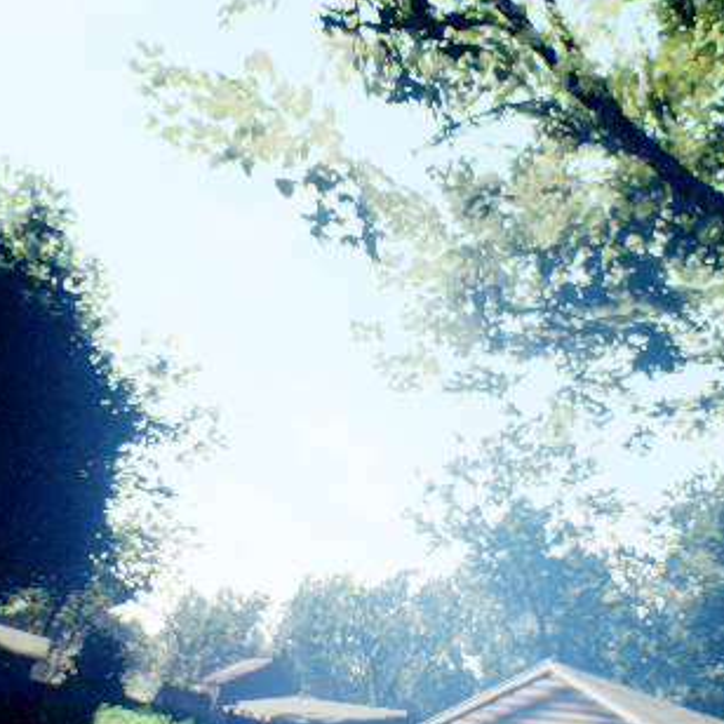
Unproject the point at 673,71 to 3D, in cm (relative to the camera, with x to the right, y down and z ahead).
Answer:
(159, -143, 406)

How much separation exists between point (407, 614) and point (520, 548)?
28778 mm

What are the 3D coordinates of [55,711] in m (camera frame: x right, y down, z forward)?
(-11.80, 13.50, 27.53)

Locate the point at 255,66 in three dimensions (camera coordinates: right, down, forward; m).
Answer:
(-0.48, -1.32, 3.77)

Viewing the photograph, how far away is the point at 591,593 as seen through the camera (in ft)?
150

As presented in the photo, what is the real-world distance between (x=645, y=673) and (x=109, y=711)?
63.3m

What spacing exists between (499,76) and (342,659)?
74400mm

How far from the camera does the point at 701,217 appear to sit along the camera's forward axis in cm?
324

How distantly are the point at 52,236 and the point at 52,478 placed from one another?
1570cm

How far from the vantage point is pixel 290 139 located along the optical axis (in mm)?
4083

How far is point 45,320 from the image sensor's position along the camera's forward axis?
50.1 m

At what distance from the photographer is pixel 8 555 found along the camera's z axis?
64.1m

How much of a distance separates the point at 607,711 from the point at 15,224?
45.6 m

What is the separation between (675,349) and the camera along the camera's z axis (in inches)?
125

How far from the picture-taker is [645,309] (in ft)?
11.2

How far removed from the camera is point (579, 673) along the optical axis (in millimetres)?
18684

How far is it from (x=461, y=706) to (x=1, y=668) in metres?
28.0

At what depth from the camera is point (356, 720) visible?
39674 mm
